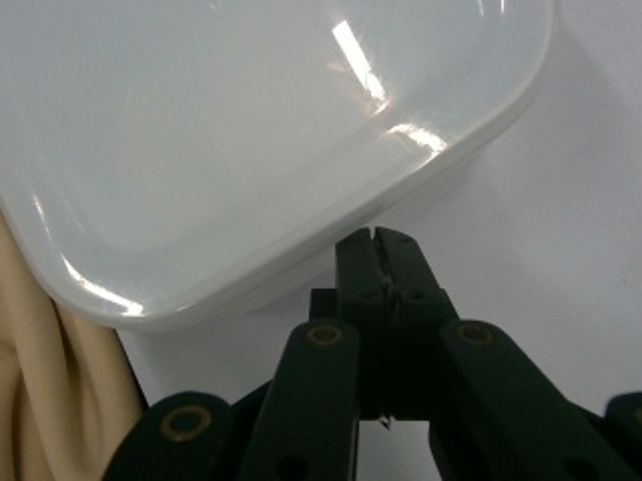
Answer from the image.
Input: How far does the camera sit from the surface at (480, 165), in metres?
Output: Maybe 0.147 m.
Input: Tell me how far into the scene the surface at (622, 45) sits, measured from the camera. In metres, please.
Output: Roughly 0.146 m from the viewpoint.
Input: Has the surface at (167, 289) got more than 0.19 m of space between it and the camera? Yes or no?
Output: No
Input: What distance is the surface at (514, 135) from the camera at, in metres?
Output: Estimated at 0.147 m.
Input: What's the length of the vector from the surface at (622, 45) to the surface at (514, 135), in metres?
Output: They're about 0.049 m apart.
